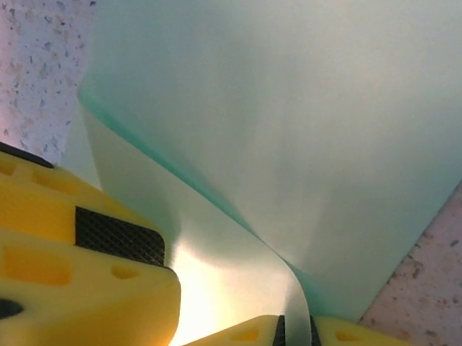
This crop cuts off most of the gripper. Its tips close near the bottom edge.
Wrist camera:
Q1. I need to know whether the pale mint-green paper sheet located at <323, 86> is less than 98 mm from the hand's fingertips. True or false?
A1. true

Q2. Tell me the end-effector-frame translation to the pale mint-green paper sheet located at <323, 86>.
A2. right 5 mm, up 55 mm, forward 12 mm

